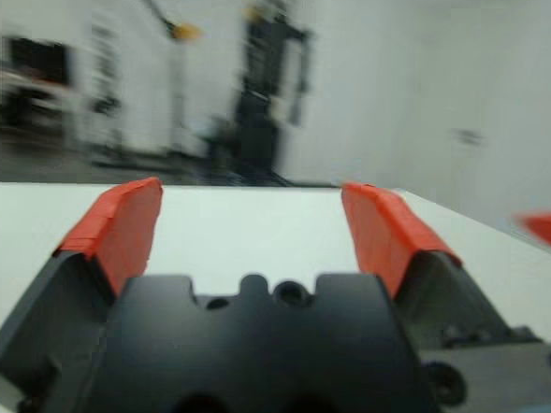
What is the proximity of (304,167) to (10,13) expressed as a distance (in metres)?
3.417

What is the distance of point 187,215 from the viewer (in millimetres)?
481

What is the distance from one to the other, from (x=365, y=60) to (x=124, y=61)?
2.527 metres

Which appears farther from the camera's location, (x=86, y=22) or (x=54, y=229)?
(x=86, y=22)

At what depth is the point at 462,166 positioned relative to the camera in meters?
2.815

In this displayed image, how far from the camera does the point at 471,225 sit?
76.2cm

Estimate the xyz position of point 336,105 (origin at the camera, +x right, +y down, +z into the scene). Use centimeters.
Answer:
(68.9, -115.7, 330.7)

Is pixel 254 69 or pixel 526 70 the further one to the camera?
pixel 526 70

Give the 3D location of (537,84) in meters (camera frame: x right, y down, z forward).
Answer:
(1.992, -0.929, 2.248)

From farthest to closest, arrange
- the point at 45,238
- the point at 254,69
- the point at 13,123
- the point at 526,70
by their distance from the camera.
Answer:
the point at 13,123 > the point at 526,70 > the point at 254,69 > the point at 45,238

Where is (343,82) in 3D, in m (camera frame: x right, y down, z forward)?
(0.752, -1.374, 3.227)

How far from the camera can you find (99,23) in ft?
8.602

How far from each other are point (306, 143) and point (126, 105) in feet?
6.664

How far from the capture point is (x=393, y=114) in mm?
3486

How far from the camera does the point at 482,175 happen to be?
2.643 meters

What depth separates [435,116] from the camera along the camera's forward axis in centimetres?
307.1

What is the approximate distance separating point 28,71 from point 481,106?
14.488ft

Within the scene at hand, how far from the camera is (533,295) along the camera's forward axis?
45.6 cm

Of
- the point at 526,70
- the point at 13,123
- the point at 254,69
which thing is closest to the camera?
the point at 254,69

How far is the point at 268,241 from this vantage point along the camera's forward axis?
1.480 feet

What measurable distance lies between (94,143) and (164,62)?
112.7 cm

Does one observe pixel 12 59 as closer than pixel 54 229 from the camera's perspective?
No

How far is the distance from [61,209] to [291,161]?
3094 mm
